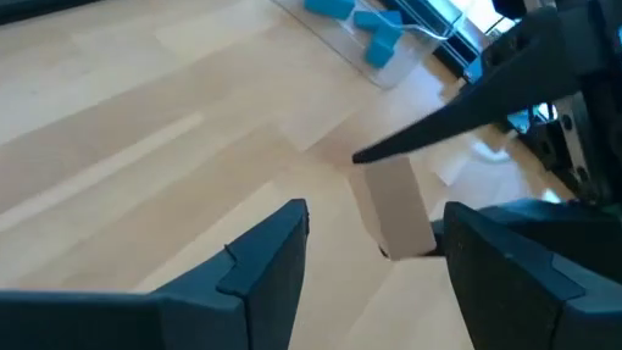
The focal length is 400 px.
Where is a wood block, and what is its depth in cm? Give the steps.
Position in the image: (384, 184)
Opposite edges: (377, 162), (406, 256)
Apparent size = sqrt((406 - 377)^2 + (256 - 162)^2) = 98 px
True size ≈ 3.2 cm
Distance from the camera = focal length * true size / apparent size = 400 * 3.2 / 98 = 13.1 cm
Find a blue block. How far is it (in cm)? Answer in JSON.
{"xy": [329, 1], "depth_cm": 51.6}
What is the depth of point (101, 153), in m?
0.31
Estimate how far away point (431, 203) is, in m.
0.45
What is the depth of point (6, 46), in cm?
32.3
